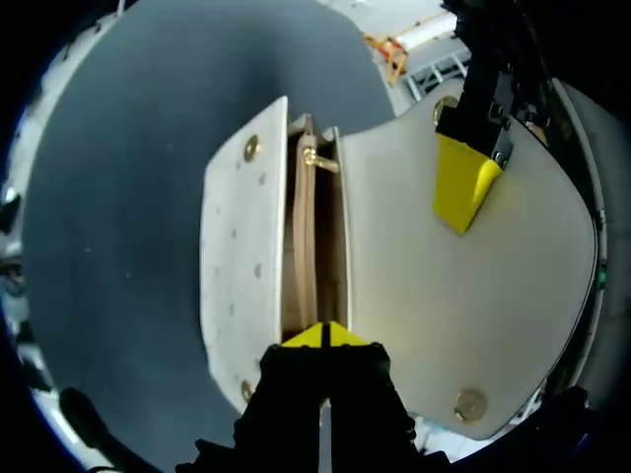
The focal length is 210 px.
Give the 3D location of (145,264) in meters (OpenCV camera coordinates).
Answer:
(-0.163, 0.018, 0.138)

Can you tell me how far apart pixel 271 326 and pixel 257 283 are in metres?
0.023

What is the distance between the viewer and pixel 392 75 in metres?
2.047

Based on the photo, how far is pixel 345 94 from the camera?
328 mm

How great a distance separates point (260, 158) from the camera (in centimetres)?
11.1

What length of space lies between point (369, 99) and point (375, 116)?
0.052 m

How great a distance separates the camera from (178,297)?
157 mm

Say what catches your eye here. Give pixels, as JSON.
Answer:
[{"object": "small gold clasp", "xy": [317, 160]}]

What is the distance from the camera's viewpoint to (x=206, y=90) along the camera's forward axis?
0.173 metres

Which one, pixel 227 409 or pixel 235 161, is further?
pixel 227 409

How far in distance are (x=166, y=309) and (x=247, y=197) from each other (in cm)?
13.9

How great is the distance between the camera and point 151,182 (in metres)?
0.143

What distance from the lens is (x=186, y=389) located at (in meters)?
0.141

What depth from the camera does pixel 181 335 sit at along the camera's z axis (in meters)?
0.152

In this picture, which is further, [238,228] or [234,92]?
[234,92]

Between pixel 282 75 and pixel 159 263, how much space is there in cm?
30.9

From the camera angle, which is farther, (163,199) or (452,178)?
(163,199)

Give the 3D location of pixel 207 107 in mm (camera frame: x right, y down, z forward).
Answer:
(-136, -159, 177)
